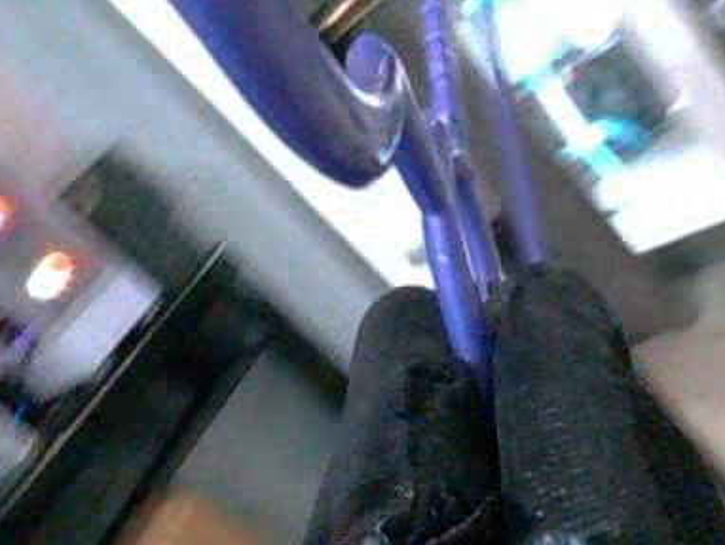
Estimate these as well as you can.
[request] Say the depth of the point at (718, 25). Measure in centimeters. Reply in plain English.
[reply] In camera coordinates, the point at (718, 25) has a depth of 80.7 cm.
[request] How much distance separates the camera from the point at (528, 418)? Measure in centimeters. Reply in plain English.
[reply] The range from the camera to the point at (528, 418) is 6.5 cm.
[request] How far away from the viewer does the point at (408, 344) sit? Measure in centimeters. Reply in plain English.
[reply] The camera is separated from the point at (408, 344) by 7.7 cm.
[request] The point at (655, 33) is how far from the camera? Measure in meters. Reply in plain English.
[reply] From the lens, the point at (655, 33) is about 0.835 m away.
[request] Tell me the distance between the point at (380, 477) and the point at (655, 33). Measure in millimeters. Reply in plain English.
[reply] The real-world distance between the point at (380, 477) and the point at (655, 33) is approximately 888 mm.
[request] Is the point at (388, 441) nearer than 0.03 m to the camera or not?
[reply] No
